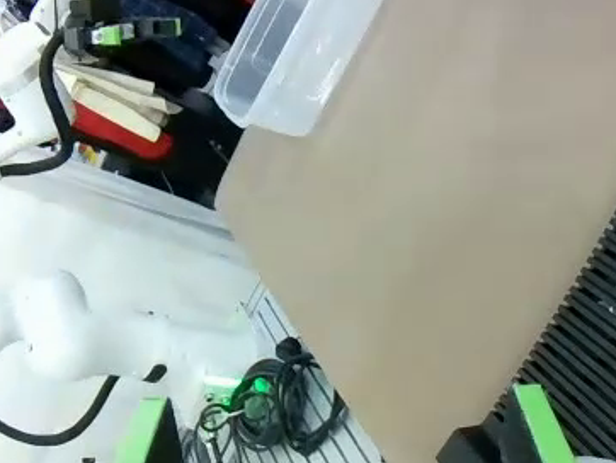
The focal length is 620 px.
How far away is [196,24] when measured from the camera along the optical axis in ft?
6.067

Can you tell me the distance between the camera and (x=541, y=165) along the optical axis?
0.488 metres

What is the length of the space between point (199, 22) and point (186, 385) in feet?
4.118

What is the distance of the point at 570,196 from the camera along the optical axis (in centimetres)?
45.2

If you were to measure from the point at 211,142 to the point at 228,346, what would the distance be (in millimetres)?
1426

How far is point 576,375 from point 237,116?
58.7 centimetres

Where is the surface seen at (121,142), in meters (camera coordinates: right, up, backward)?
(-0.650, 0.310, -2.064)

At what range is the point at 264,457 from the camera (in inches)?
36.49

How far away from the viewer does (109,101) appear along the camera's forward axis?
6.345 ft

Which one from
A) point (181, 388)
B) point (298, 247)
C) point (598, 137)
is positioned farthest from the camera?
point (181, 388)

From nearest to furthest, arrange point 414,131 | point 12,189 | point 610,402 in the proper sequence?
1. point 610,402
2. point 414,131
3. point 12,189

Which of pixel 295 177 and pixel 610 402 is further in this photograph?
pixel 295 177

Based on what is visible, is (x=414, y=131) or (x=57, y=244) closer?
(x=414, y=131)

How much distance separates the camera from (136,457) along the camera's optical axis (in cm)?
12.6

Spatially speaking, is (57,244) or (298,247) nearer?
(298,247)

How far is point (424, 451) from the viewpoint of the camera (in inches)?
19.56

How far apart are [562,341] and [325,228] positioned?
392 mm

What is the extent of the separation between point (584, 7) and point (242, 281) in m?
1.894

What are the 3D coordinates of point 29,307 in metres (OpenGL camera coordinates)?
(-0.422, -0.114, -0.863)

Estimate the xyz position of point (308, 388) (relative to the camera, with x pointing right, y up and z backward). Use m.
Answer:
(0.000, -0.237, -0.908)

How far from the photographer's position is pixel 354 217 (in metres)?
0.701

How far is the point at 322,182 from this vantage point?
78.5cm

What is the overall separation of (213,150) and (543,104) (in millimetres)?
1955
